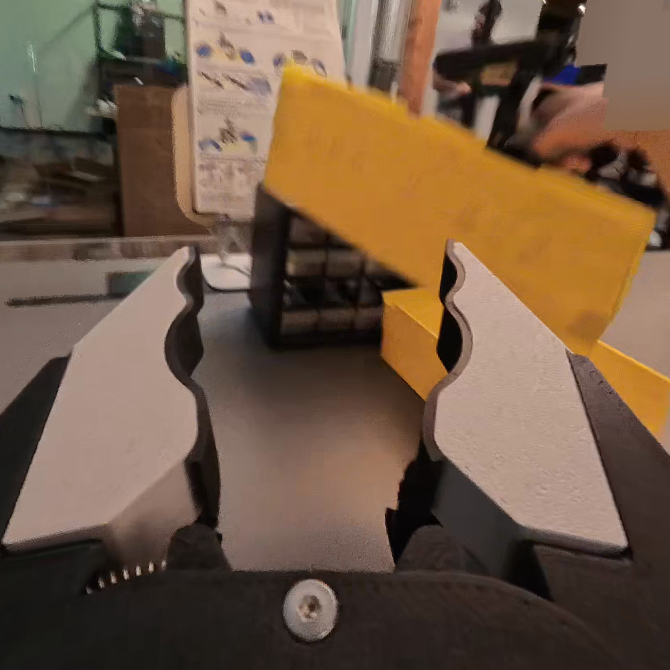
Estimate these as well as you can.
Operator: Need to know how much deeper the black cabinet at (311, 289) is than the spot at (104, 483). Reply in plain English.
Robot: Relative to the spot at (104, 483), the black cabinet at (311, 289) is further back by 0.593 m.
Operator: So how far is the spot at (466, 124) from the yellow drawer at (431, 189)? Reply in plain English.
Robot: Straight-line distance, the spot at (466, 124) to the yellow drawer at (431, 189): 2.629 m.
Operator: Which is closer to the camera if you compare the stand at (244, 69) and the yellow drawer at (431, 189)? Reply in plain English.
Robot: Of the stand at (244, 69) and the yellow drawer at (431, 189), the one in front from the camera's view is the yellow drawer.
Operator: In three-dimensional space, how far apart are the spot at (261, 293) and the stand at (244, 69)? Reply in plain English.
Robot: The actual distance between the spot at (261, 293) and the stand at (244, 69) is close to 0.398 m.
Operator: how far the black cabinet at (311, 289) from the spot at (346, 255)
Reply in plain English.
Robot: The segment joining the black cabinet at (311, 289) and the spot at (346, 255) has a length of 0.071 m.
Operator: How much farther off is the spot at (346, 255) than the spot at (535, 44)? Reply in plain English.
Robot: Relative to the camera, the spot at (346, 255) is deeper than the spot at (535, 44) by 0.230 m.
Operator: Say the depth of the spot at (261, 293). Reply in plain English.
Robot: The spot at (261, 293) has a depth from the camera of 0.676 m.
